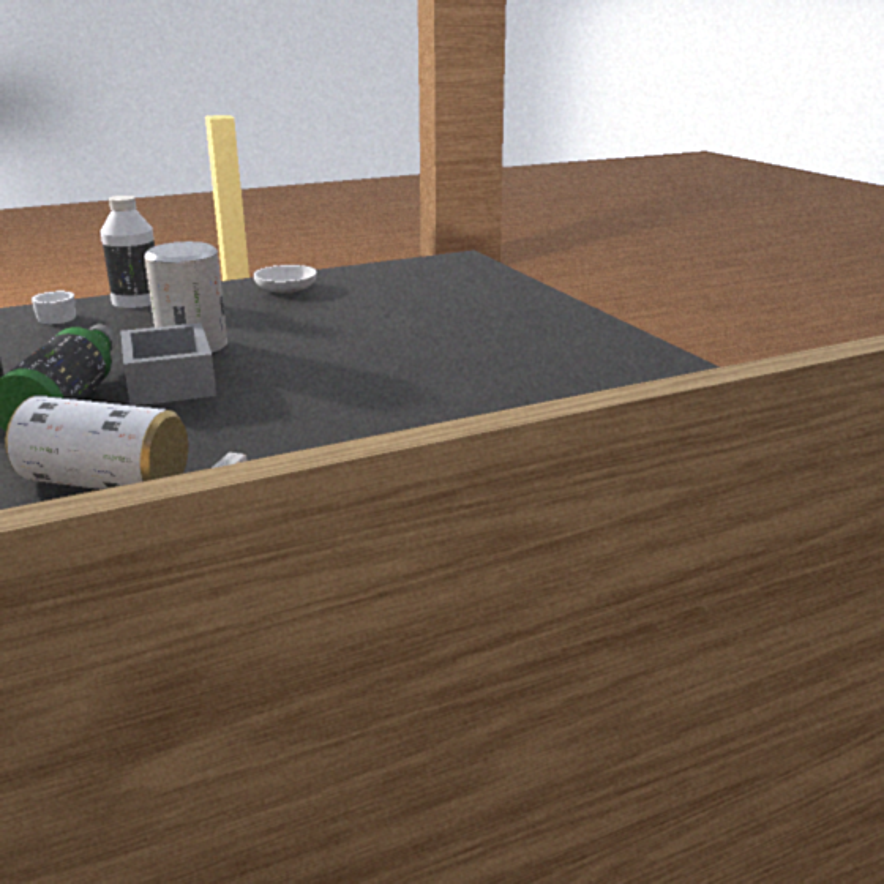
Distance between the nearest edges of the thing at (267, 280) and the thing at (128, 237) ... 118 millimeters
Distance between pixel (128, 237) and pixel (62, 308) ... 116 millimeters
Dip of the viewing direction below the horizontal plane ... 25°
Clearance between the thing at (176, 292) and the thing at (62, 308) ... 159 millimeters
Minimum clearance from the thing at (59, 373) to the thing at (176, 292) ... 45 millimeters
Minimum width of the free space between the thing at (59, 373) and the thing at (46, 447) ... 38 millimeters
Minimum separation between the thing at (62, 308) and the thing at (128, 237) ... 51 millimeters
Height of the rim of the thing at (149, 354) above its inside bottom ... 34 millimeters
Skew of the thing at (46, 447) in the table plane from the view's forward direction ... 75°
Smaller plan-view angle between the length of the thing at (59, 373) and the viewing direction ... 3°
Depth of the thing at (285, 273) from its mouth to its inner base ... 17 millimeters
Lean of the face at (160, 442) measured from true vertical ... 1°
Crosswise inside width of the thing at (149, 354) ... 62 millimeters
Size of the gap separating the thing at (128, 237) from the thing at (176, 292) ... 149 millimeters
